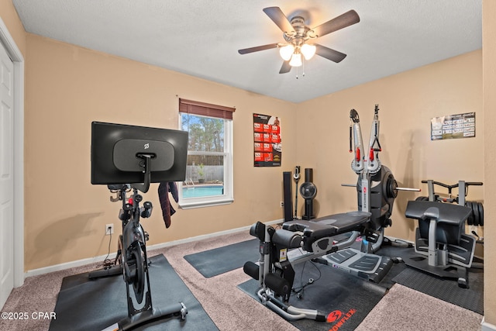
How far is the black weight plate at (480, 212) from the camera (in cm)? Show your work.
Edge pixels: (479, 202), (479, 226)
Real size ≈ 26.2 cm
Apparent size = 226 - 202 = 24 px
Focal length ≈ 230 px
Depth = focal length * real size / apparent size = 230 * 26.2 / 24 = 251.1 cm
